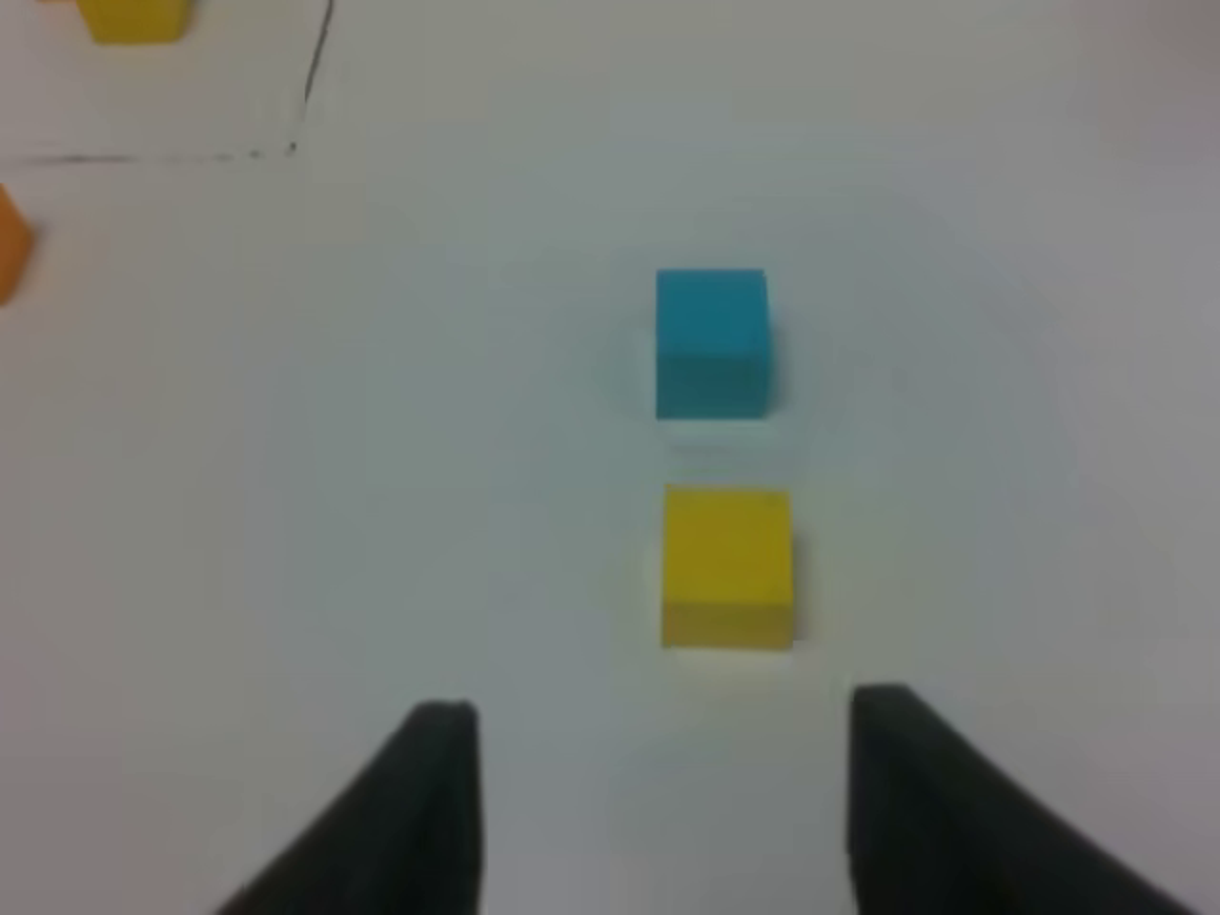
The breadth of the blue block seen at [713, 325] is about 3.8 cm.
The breadth of the yellow cube seen at [727, 591] is about 3.8 cm.
The distance between the lens and the yellow cube seen at [727, 591] is 34.5 cm.
Measured point to point, the yellow cube seen at [727, 591] and the blue block seen at [713, 325] are 10.1 cm apart.
Given the blue block seen at [713, 325] and the orange block seen at [14, 233], the farther one from the lens is the orange block.
